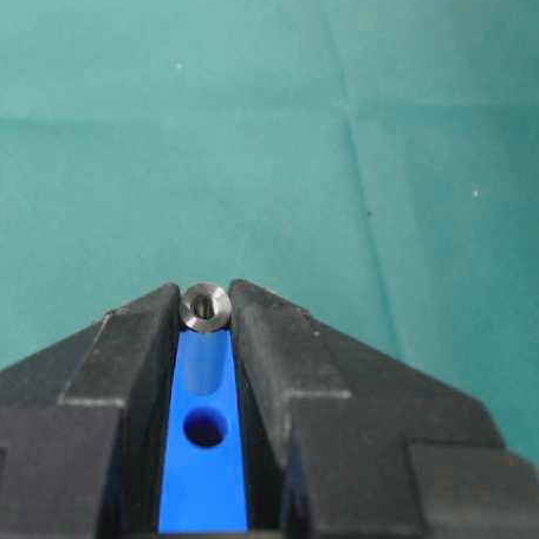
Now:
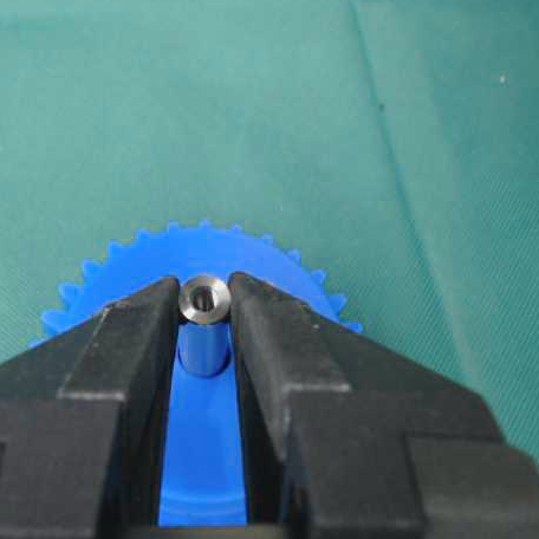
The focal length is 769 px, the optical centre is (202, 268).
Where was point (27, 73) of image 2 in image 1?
[64, 171]
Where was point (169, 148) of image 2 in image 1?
[183, 243]
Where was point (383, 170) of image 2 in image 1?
[367, 270]
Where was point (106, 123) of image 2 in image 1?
[130, 218]
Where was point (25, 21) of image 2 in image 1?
[64, 124]
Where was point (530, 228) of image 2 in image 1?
[492, 328]
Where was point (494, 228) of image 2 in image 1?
[461, 327]
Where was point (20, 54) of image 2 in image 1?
[58, 153]
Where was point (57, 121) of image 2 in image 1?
[88, 214]
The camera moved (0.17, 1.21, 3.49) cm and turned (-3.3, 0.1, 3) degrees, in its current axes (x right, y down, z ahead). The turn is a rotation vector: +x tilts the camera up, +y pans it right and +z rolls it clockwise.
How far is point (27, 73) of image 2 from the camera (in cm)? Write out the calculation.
Match in image 1: (64, 171)
Lens distortion: small
Without the rotation = (64, 171) rotated by (3.3, -0.1, -3) degrees = (55, 133)
Parallax in y = 133 - 73 = 60 px
Pixels from centre = 133 - 268 = -135 px
Depth = (focal length × move down - pixels from centre × move ahead) / parallax = (769 × 1.21 - (-135) × 3.49) / 60 = (930.49 - (-471.15)) / 60 = 1401.64 / 60 = 23.4 cm
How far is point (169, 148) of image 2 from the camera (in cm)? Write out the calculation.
Match in image 1: (183, 243)
Lens distortion: small
Without the rotation = (183, 243) rotated by (3.3, -0.1, -3) degrees = (179, 200)
Parallax in y = 200 - 148 = 52 px
Pixels from centre = 200 - 268 = -68 px
Depth = (focal length × move down - pixels from centre × move ahead) / parallax = (769 × 1.21 - (-68) × 3.49) / 52 = (930.49 - (-237.32)) / 52 = 1167.81 / 52 = 22.5 cm
